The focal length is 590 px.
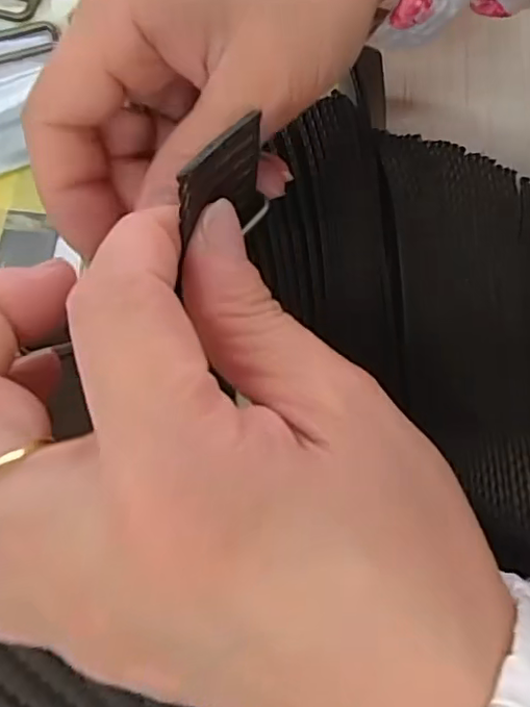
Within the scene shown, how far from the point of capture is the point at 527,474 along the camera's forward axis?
8.09 inches

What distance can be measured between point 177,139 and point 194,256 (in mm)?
39

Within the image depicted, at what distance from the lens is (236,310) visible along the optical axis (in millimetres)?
126

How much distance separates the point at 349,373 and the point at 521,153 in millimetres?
179

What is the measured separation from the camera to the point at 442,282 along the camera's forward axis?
214 millimetres

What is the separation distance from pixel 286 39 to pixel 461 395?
0.135 m

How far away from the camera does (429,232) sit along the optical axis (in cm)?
21.5

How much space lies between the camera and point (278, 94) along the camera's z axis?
0.136 metres

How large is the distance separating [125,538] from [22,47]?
242 mm

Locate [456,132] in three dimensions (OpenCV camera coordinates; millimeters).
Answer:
(89, -102, 247)

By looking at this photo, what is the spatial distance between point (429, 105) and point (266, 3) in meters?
0.145

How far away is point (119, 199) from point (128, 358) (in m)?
0.071

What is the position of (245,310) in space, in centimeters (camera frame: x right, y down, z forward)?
(-0.3, -1.0, 12.6)

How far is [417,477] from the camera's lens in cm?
11.7

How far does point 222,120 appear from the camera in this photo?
0.454 ft

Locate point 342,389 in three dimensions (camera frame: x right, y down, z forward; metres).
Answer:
(0.016, 0.006, 0.122)

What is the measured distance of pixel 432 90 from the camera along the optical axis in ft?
0.807

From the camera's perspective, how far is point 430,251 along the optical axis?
0.215 m
